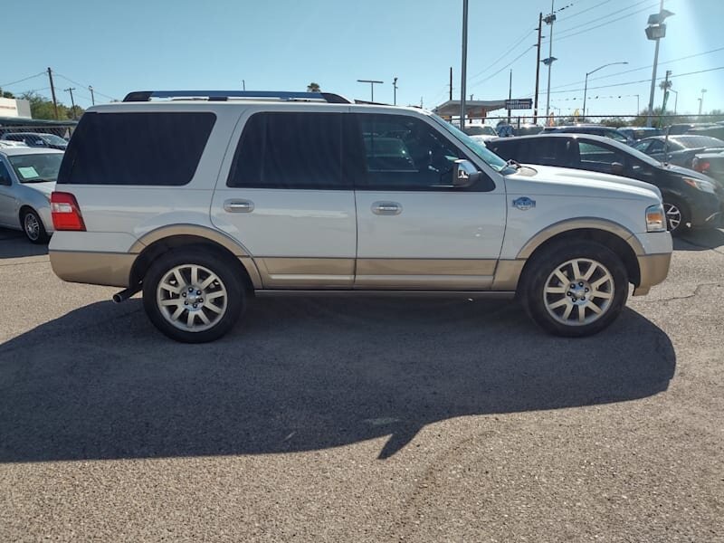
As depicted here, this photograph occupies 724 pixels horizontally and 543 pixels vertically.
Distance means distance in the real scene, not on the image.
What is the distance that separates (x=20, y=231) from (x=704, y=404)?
1051 centimetres

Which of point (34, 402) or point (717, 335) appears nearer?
point (34, 402)

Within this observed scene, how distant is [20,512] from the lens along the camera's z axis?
2650 millimetres

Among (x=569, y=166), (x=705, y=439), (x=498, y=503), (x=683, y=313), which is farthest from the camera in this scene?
(x=569, y=166)

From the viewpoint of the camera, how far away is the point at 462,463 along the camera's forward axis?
9.87ft

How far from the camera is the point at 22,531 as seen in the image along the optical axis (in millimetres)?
2518

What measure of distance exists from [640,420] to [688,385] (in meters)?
0.74

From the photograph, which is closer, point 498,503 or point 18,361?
point 498,503

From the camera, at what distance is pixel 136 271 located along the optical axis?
15.4 ft

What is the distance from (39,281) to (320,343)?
439 centimetres

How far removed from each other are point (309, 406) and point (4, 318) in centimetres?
377

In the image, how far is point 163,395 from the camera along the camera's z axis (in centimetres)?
383

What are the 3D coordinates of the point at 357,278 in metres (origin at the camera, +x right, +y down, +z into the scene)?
(-0.04, 0.06, 4.69)

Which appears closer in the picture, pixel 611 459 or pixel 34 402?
pixel 611 459

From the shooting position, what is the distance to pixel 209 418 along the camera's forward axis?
11.5ft

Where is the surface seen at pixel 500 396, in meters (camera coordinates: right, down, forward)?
(0.95, 0.86, 3.76)

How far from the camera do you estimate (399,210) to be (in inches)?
176

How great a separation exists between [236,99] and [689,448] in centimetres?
424

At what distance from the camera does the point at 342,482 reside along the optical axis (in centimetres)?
286

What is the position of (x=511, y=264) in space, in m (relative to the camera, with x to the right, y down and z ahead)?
(1.26, -0.06, 4.62)

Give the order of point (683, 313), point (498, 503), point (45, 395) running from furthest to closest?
point (683, 313)
point (45, 395)
point (498, 503)

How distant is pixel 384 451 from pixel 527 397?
1178 millimetres

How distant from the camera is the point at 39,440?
328 centimetres
